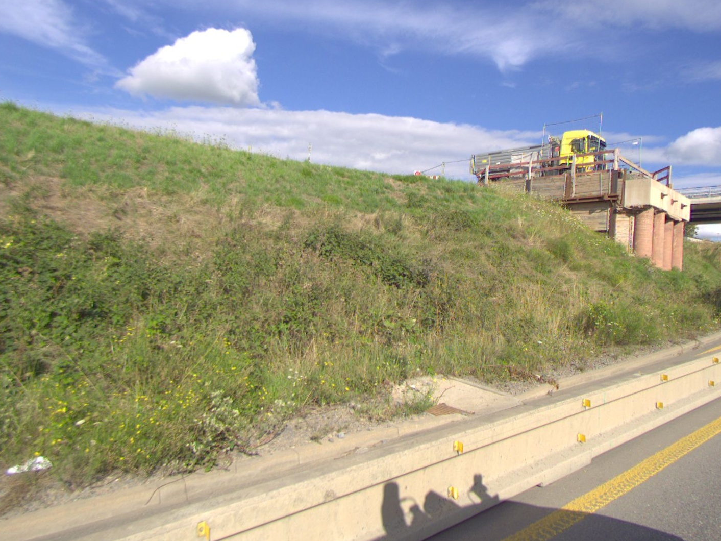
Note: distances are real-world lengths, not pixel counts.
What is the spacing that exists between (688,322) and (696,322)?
0.29 m

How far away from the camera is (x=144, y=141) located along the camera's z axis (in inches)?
654

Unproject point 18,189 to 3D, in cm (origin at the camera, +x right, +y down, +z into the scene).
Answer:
(-753, -173, 1140)

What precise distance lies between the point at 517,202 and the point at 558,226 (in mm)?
2398

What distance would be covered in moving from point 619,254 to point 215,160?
17.7m

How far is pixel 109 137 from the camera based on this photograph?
52.5ft

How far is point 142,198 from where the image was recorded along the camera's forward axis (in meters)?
12.9

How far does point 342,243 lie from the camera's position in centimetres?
1295

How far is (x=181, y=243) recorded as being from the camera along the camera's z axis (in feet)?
37.0

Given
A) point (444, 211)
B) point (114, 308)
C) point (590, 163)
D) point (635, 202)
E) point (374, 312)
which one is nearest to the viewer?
point (114, 308)

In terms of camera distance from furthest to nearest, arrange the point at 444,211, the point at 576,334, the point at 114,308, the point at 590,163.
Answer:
the point at 590,163 > the point at 444,211 > the point at 576,334 > the point at 114,308

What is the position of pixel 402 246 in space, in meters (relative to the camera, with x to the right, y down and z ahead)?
(1.32, -0.74, 15.83)

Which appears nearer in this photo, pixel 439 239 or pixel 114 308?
pixel 114 308

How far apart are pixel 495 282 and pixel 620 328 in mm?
4304

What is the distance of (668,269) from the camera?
80.6ft

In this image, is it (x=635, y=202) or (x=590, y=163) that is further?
(x=590, y=163)

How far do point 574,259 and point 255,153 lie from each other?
12.6 metres

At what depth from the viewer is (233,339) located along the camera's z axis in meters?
5.65

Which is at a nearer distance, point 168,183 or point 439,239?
point 168,183

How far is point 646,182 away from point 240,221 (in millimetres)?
20177

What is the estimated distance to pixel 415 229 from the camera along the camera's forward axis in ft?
56.8

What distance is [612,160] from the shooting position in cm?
2557

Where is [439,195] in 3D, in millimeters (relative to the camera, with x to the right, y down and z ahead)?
(3280, -3017, 20924)
